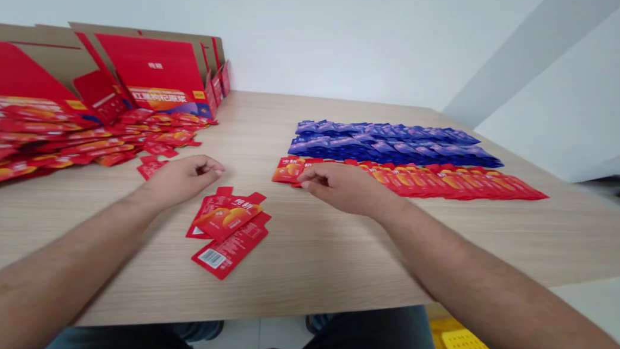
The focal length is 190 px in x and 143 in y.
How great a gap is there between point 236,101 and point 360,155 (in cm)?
68.5

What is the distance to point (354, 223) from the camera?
0.362m

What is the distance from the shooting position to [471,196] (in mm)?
472

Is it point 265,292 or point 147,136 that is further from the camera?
point 147,136

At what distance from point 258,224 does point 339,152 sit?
32.0 cm

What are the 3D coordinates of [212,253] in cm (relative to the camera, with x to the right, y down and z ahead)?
(-14.4, 15.4, 26.6)

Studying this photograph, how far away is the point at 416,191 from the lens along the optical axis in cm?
45.1

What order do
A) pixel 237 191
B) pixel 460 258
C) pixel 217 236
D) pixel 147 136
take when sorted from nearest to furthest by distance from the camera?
pixel 460 258 → pixel 217 236 → pixel 237 191 → pixel 147 136

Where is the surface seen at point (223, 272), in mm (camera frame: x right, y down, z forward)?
(-120, 180, 253)

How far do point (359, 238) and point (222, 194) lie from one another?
0.912 feet

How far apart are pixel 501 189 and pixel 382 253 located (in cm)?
40.2

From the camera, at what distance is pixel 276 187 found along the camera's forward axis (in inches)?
16.10

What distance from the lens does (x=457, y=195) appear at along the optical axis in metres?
0.463

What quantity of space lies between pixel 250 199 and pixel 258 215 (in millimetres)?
49

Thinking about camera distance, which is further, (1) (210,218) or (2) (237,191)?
(2) (237,191)

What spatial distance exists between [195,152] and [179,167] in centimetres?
24.2

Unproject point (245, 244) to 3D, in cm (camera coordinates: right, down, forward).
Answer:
(-10.3, 14.7, 29.0)

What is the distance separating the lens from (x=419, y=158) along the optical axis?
51.8 centimetres

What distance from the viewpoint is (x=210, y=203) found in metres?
0.337

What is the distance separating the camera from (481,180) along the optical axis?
0.518 meters

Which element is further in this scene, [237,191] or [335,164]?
[237,191]

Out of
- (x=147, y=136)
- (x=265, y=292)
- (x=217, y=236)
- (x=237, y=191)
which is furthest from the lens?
(x=147, y=136)

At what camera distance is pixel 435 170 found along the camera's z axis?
54.2 centimetres
